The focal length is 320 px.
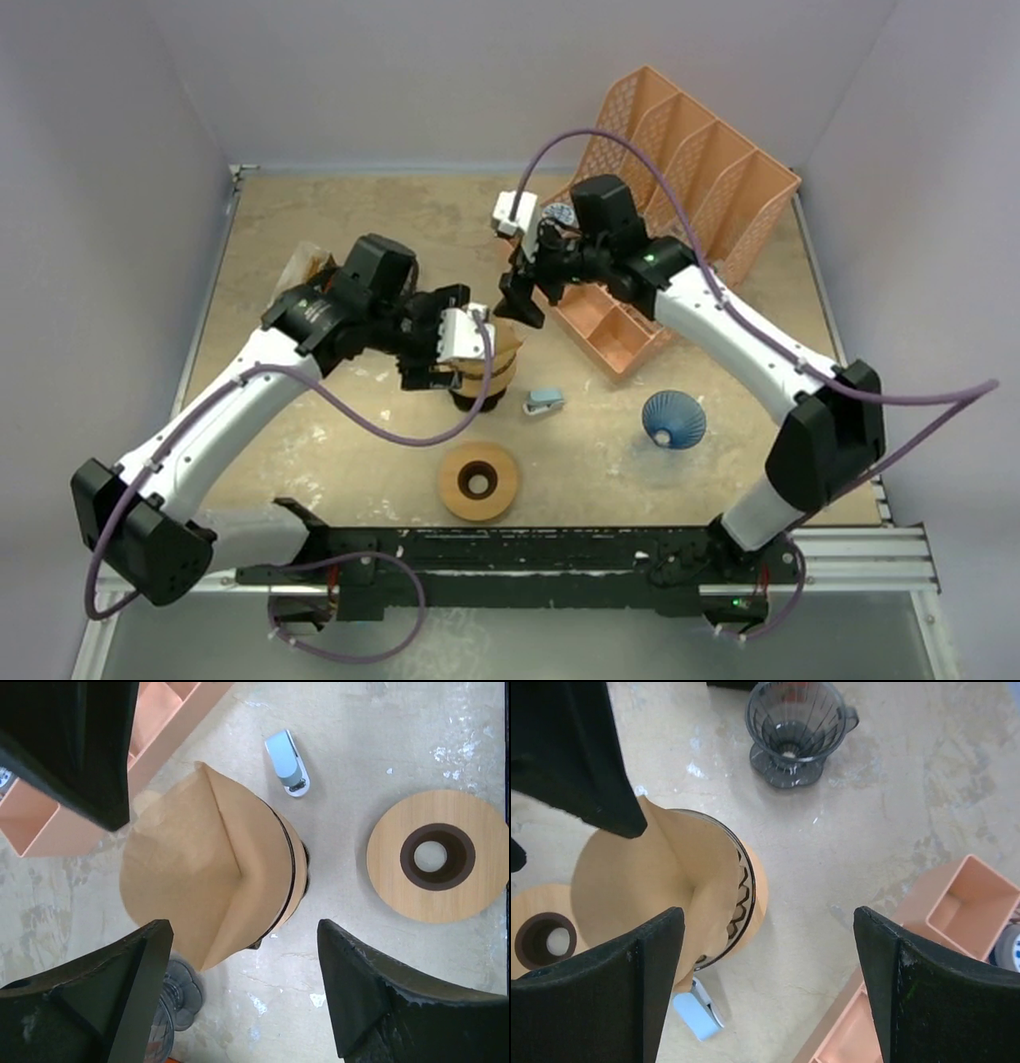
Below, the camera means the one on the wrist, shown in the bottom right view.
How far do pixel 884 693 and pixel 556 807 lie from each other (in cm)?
45.4

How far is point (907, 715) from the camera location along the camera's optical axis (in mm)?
432

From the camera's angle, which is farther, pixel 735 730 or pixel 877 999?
pixel 735 730

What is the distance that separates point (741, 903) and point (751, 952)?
177 mm

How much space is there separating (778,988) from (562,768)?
304 mm

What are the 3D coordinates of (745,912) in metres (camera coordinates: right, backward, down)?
(-0.013, -0.203, 0.025)

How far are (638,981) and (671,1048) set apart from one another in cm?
29.0

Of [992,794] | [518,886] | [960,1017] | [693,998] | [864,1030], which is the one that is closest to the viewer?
[960,1017]

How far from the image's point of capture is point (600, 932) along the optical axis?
0.196 m

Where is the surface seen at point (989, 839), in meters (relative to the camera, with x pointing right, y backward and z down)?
(0.286, -0.402, -0.042)

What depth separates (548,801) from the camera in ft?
0.378

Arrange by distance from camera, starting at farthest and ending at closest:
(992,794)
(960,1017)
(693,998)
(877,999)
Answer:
1. (992,794)
2. (693,998)
3. (877,999)
4. (960,1017)

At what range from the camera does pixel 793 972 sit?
14.12 inches

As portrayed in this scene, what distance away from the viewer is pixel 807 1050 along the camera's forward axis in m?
0.323

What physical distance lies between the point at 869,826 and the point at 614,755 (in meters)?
0.321

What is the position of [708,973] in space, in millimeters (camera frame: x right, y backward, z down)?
(-63, -354, 111)

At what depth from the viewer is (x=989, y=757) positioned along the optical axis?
42.6cm

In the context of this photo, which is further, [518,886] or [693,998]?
[518,886]

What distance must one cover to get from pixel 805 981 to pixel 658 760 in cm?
31.7

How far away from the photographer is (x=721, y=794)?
396mm

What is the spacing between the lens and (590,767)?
0.127m

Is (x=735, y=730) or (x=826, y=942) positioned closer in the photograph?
(x=826, y=942)

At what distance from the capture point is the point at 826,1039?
30.6 cm
